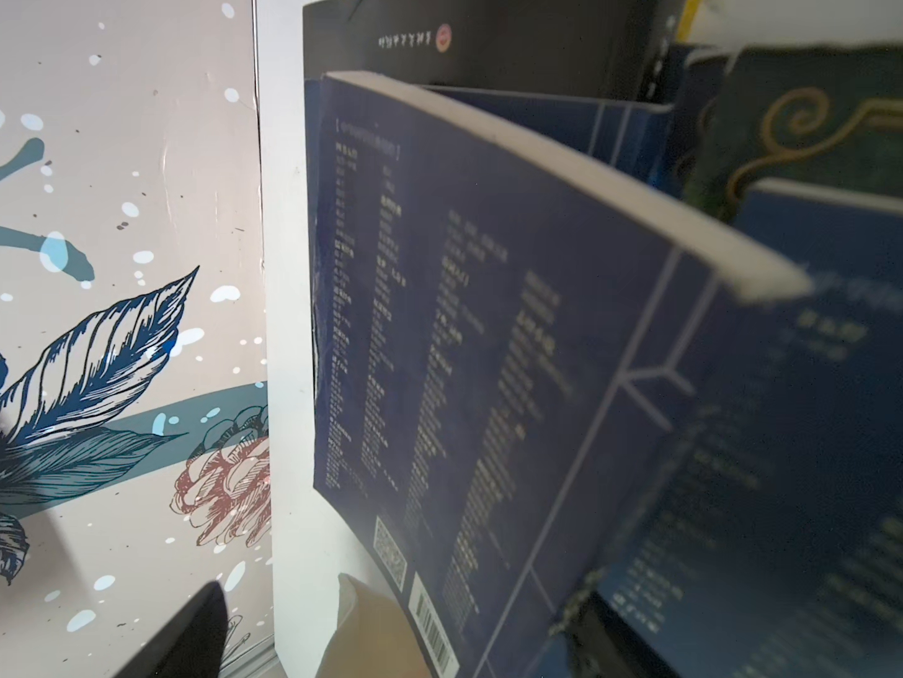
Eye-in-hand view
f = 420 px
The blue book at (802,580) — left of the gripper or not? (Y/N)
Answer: N
